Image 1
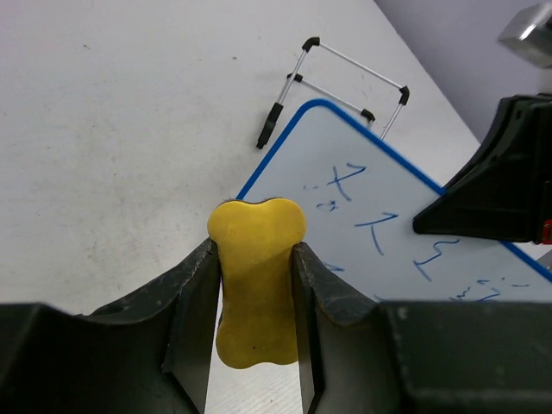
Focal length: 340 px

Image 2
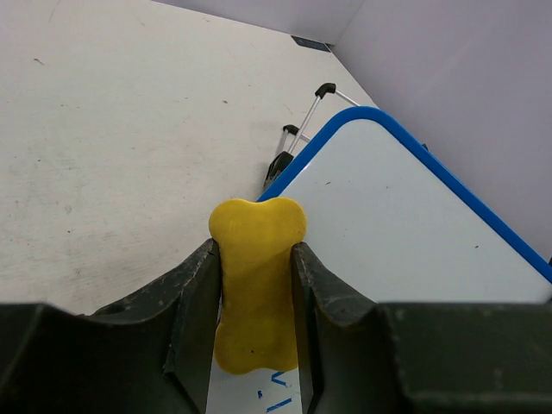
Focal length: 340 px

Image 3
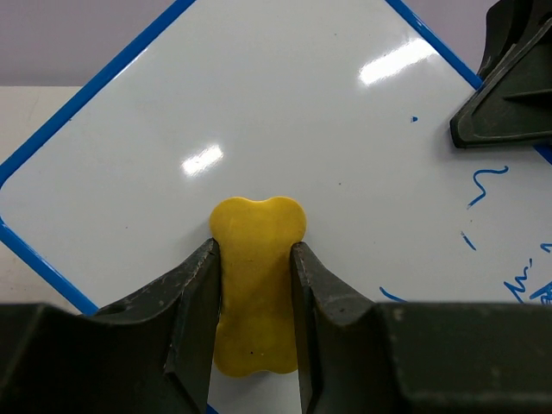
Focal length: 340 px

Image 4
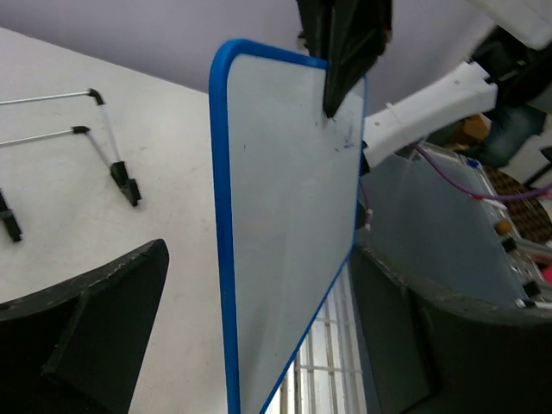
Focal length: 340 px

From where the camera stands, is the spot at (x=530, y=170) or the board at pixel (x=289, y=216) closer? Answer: the board at pixel (x=289, y=216)
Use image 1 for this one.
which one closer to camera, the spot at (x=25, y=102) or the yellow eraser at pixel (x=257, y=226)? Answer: the yellow eraser at pixel (x=257, y=226)
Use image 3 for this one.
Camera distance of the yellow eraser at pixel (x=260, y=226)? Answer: about 137 millimetres
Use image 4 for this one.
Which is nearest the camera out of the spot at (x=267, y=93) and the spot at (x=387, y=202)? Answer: the spot at (x=267, y=93)
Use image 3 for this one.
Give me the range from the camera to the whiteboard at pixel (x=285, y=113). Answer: about 164 millimetres
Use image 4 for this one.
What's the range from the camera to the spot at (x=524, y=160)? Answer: about 1500 millimetres
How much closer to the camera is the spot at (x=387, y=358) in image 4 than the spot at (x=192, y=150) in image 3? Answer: 64 millimetres
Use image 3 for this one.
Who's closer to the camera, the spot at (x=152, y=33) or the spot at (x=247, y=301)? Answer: the spot at (x=247, y=301)
